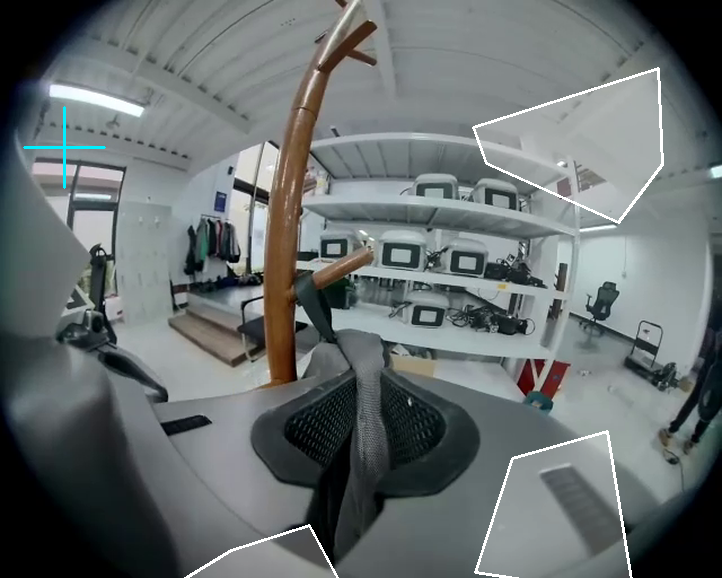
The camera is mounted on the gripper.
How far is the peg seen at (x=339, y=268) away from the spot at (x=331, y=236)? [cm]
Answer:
approximately 114.6 cm
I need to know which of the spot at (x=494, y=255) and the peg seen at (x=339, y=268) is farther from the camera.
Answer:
the spot at (x=494, y=255)
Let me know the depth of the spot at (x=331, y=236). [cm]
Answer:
approximately 121.5 cm
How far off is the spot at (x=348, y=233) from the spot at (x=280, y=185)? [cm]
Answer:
approximately 108.6 cm
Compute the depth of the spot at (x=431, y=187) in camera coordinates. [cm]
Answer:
approximately 95.4 cm
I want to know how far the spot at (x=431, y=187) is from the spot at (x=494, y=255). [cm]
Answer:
approximately 108.2 cm
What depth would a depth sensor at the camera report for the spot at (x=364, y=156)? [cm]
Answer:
approximately 107.3 cm
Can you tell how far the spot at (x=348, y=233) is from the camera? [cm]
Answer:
approximately 117.9 cm
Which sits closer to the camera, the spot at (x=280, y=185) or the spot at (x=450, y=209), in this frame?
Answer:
the spot at (x=280, y=185)
